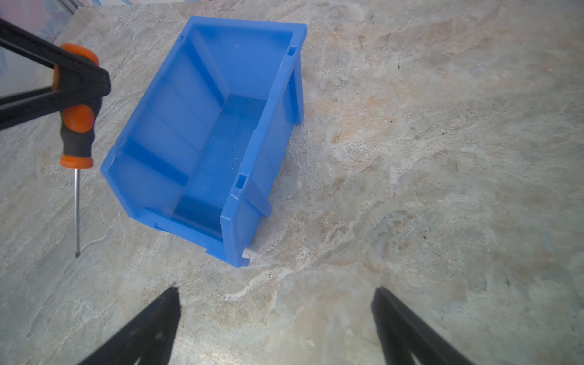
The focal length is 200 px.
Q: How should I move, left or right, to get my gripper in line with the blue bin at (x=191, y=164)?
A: Going by the photo, left.
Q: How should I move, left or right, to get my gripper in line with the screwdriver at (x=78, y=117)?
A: Going by the photo, left.
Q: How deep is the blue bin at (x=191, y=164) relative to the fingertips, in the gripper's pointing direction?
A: Still 227 millimeters.
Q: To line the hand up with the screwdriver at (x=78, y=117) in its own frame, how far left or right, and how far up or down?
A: You'd move 140 millimeters to the left and 60 millimeters up.
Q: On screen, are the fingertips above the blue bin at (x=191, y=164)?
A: No.
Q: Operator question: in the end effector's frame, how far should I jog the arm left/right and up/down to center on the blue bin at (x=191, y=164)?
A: The sideways and vertical offset from the gripper's axis to the blue bin at (x=191, y=164) is 127 millimeters to the left and 30 millimeters down.
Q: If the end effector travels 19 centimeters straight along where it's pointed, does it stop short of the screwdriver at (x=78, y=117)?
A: No.
